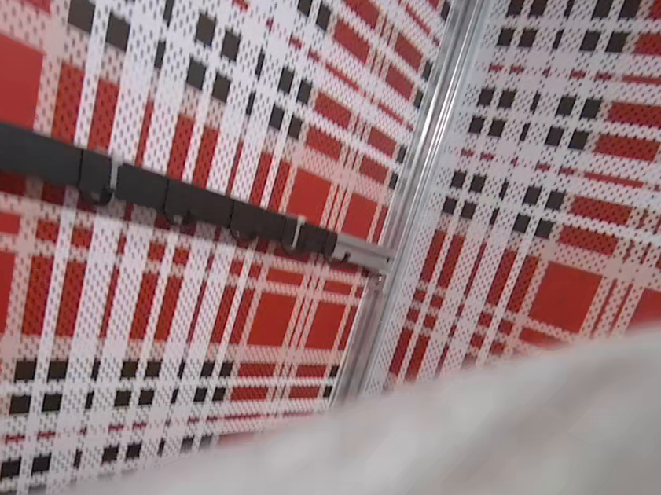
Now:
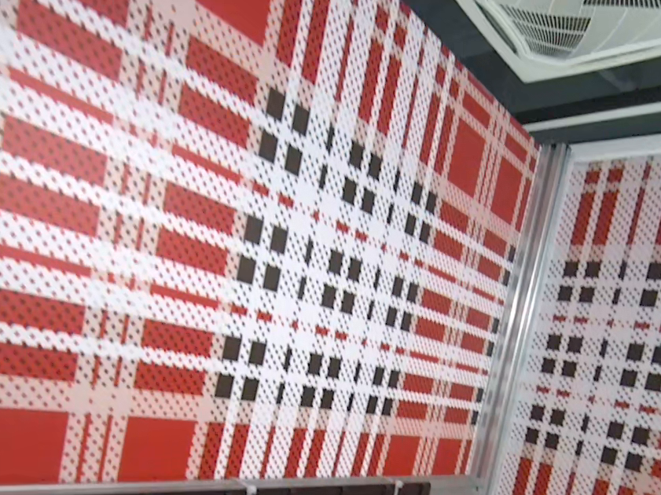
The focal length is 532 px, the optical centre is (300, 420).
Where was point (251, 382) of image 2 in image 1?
[119, 22]
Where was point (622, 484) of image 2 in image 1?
[529, 253]
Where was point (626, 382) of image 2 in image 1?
[551, 141]
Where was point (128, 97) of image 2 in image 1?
out of view
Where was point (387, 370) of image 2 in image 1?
[297, 77]
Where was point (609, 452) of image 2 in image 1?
[522, 220]
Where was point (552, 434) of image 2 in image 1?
[470, 202]
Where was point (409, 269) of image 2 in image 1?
out of view
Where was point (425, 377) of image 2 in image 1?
[342, 106]
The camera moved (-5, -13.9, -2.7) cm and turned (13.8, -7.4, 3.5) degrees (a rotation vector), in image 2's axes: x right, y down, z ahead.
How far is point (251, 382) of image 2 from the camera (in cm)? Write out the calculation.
Same point in image 1: (119, 22)
Lens distortion: small, but non-square pixels can throw off triangulation
Depth: about 51.8 cm
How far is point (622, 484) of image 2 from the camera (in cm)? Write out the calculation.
Same point in image 1: (529, 253)
Lens distortion: small, but non-square pixels can throw off triangulation
Depth: about 71.6 cm
